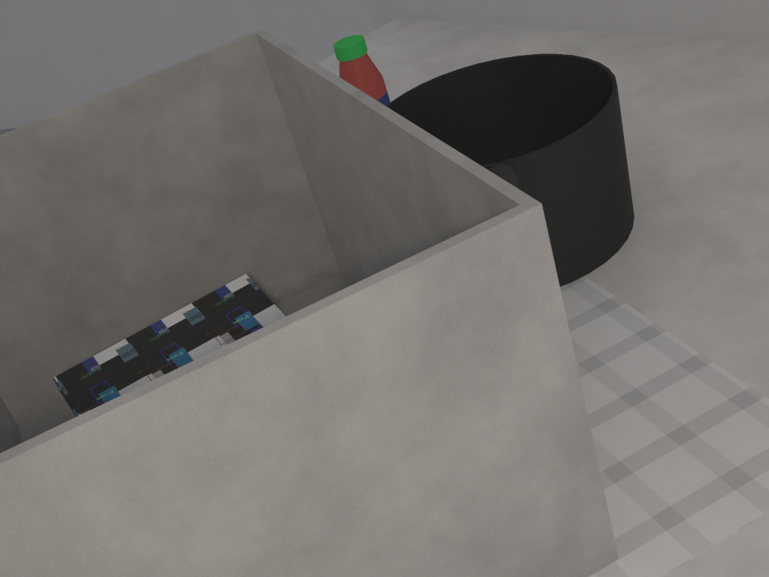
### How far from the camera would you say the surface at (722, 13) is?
Close to 1035 mm.

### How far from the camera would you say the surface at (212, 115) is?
Close to 756 mm.

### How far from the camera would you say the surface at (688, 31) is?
Close to 1078 mm.

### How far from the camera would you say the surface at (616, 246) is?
Close to 772 mm.

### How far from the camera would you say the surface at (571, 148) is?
Close to 706 mm.

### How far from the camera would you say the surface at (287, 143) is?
Close to 789 mm.

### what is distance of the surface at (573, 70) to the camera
Roughly 827 mm.

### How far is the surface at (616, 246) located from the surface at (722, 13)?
401 mm or so.

